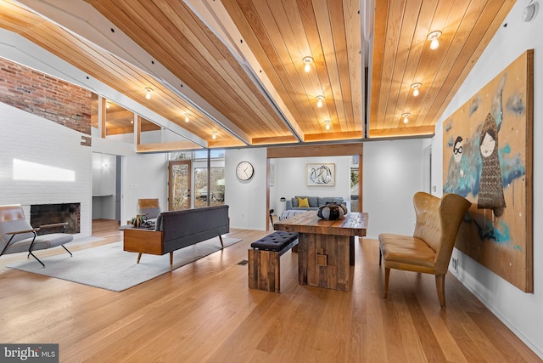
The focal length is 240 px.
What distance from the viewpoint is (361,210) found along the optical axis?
5527 millimetres

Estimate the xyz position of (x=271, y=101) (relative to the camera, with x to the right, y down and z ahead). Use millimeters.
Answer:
(-6, -1115, 3328)

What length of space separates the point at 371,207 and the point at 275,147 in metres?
2.80

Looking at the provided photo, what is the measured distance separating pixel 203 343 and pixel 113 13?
9.78 ft

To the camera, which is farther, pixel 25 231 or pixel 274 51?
pixel 25 231

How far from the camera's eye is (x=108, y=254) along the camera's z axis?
157 inches

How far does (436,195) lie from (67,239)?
588 centimetres

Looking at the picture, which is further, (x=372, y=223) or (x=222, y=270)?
(x=372, y=223)

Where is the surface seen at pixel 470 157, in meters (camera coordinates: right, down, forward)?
(2.17, -0.26, 2.60)

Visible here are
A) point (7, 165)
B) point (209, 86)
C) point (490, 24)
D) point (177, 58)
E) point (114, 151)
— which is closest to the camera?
point (490, 24)

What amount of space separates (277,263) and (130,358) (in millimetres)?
1459

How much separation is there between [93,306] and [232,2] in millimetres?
2987

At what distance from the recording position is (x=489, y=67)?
2.27 metres

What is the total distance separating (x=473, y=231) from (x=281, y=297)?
217 centimetres

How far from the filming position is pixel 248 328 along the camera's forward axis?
192 cm

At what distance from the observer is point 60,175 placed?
502 centimetres

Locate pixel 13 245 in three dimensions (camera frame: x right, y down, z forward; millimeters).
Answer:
(-3482, 858, 3209)

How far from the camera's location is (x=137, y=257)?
3812mm

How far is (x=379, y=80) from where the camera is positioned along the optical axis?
301 cm

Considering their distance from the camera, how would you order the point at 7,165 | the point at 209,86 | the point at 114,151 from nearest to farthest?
the point at 209,86 → the point at 7,165 → the point at 114,151

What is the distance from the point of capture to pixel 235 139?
243 inches

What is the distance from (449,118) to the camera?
332 centimetres

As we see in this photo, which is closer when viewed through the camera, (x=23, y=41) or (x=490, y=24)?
(x=490, y=24)
